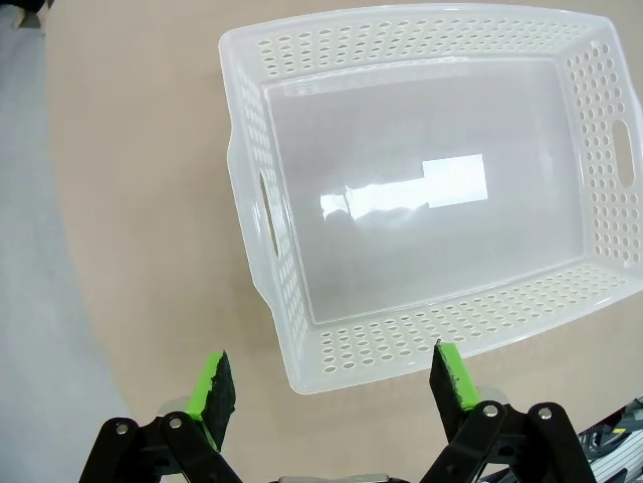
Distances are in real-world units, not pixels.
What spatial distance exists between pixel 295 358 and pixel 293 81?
0.625 feet

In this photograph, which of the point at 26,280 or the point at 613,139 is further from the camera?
the point at 26,280

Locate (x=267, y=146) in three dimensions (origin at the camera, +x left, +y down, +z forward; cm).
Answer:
(3.6, -6.7, 23.6)

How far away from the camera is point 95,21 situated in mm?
232

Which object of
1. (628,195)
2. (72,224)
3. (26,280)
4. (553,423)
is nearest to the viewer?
(553,423)

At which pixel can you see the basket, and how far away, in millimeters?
(240, 171), 186 millimeters

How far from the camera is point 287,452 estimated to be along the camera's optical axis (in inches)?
11.56

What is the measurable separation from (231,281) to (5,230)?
0.26 meters

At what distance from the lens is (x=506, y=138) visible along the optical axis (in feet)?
0.83

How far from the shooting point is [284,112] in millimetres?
250

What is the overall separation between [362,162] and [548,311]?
172 mm

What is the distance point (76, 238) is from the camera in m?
0.26

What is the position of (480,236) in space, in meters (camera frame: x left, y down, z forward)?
(-0.125, -0.008, 0.267)

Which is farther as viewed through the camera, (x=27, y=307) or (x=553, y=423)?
(x=27, y=307)

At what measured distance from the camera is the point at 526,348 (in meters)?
0.28

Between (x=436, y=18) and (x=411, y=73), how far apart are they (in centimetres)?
6.5

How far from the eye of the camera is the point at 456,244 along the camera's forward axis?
267 mm

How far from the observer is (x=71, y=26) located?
23.1 centimetres
